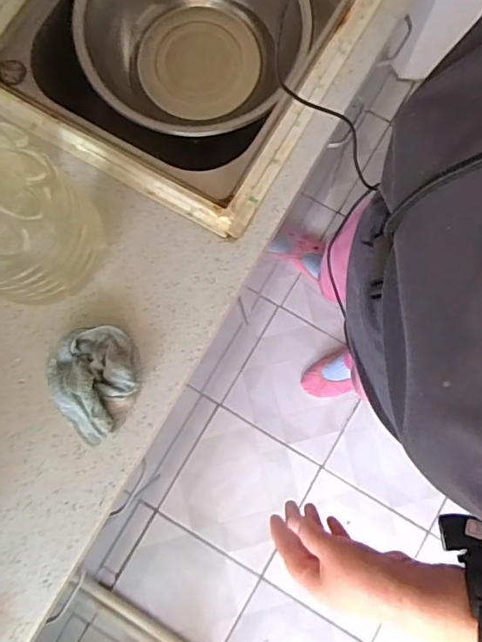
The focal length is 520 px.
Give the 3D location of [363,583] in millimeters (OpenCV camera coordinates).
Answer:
(100, 213, 431)

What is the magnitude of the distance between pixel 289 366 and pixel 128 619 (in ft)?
2.287

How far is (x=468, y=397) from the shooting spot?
274mm

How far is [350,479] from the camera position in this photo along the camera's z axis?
1.295 m

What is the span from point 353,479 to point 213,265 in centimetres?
82.2

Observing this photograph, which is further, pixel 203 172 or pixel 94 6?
pixel 94 6

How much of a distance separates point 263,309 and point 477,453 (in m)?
1.072

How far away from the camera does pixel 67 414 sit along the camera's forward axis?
65.4 centimetres

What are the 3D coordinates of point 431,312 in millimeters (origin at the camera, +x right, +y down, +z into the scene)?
(112, -6, 300)

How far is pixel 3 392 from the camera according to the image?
678 millimetres

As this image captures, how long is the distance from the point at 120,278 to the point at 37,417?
204 mm

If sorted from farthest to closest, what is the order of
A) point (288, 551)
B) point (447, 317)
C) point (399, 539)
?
point (399, 539) → point (288, 551) → point (447, 317)

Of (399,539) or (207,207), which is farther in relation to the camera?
(399,539)

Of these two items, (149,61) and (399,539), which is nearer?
(149,61)

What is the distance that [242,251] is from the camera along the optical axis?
0.692m

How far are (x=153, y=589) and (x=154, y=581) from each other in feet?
0.057

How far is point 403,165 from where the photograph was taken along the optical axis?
32.5cm

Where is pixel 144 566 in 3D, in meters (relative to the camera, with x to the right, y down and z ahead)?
(-0.228, 0.581, 1.278)

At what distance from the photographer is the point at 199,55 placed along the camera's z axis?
0.875m

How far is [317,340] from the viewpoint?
4.395ft

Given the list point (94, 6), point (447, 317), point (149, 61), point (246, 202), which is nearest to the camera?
point (447, 317)

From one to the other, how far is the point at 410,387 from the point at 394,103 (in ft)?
4.204

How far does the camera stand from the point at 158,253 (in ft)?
2.280
